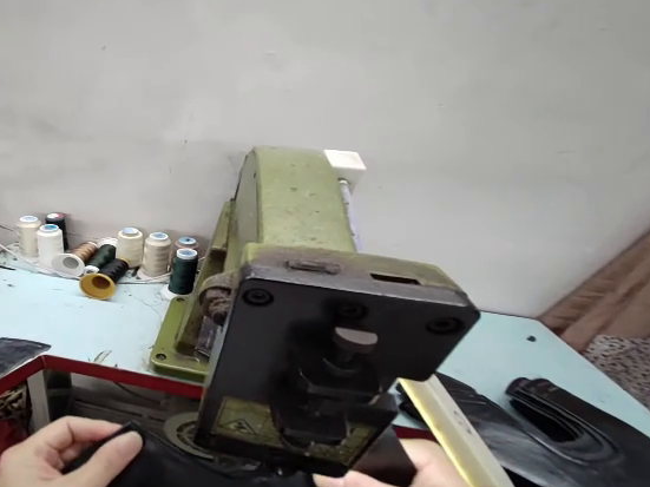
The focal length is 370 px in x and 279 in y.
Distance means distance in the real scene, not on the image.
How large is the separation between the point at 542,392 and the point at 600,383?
7.46 inches

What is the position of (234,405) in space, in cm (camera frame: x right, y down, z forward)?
(-4.0, 10.2, 17.9)

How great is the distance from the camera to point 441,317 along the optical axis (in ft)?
0.502

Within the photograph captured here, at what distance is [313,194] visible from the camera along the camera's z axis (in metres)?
0.273

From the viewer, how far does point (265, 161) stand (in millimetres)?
312

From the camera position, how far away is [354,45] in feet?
1.733

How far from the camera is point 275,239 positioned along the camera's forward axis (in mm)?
221

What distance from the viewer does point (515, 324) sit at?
34.59 inches

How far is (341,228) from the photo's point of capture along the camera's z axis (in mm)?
246

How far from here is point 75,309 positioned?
0.507 metres

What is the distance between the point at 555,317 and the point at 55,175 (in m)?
0.970

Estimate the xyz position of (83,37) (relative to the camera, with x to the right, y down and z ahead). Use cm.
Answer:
(-33.1, -41.9, 44.7)

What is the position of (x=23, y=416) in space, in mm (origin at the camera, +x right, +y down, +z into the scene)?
(-767, 651, 811)

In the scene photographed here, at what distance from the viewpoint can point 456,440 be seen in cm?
21.6
